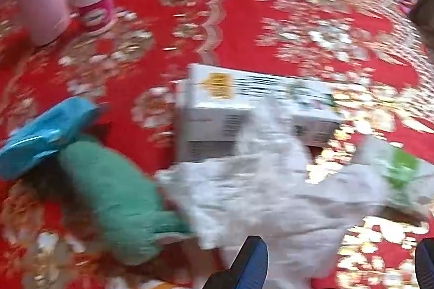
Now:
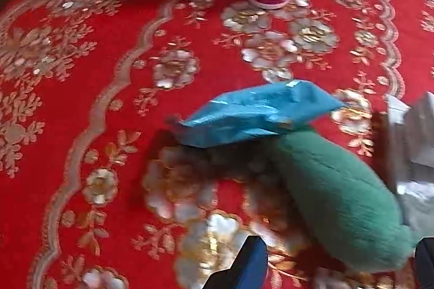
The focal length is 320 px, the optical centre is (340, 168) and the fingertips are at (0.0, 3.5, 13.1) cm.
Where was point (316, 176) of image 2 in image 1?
[77, 180]
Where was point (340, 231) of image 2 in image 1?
[99, 227]
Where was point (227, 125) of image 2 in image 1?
[20, 155]
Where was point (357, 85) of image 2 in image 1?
[164, 79]
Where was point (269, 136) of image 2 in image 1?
[53, 154]
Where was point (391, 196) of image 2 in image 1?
[145, 183]
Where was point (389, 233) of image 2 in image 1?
[125, 221]
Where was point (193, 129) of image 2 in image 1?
out of view
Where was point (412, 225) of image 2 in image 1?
[178, 208]
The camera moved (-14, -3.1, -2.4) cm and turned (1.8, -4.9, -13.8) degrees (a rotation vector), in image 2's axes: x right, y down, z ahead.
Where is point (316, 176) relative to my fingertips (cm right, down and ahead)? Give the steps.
Same point in image 1: (77, 180)
Lens distortion: too large to triangulate
Depth by eye ≈ 19.3 cm
Right of the camera = (x - centre x) * depth / focal length = (316 - 340) * 19.3 / 320 = -1.4 cm
Down from the camera = (y - centre y) * depth / focal length = (176 - 168) * 19.3 / 320 = 0.5 cm
From the fingertips = (right, down, depth) - fingertips = (-1.4, 0.5, 19.3) - (0.0, 3.5, 13.1) = (-1.4, -3.0, 6.2) cm
Would closing now pinch that exact spot? no
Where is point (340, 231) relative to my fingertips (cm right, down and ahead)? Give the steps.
Same point in image 1: (99, 227)
Lens distortion: too large to triangulate
Depth by eye ≈ 18.6 cm
Right of the camera = (x - centre x) * depth / focal length = (340 - 340) * 18.6 / 320 = 0.0 cm
Down from the camera = (y - centre y) * depth / focal length = (231 - 168) * 18.6 / 320 = 3.7 cm
From the fingertips = (right, down, depth) - fingertips = (0.0, 3.7, 18.6) - (0.0, 3.5, 13.1) = (0.0, 0.2, 5.5) cm
Would closing now pinch that exact spot? no
